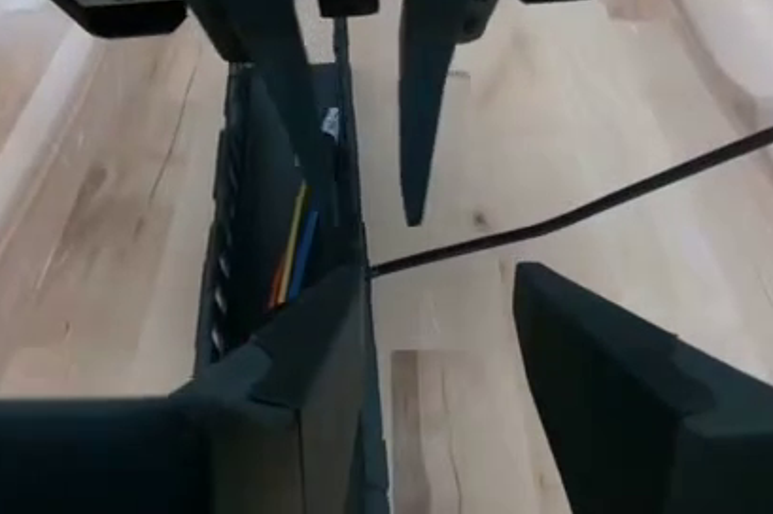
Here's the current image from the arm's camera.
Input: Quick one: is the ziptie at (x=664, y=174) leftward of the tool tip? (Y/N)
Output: N
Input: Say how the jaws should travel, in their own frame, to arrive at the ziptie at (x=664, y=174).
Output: right 115 mm, down 39 mm, forward 162 mm
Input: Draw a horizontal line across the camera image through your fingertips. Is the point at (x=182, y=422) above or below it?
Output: below
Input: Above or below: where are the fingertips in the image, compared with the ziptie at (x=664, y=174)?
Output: below
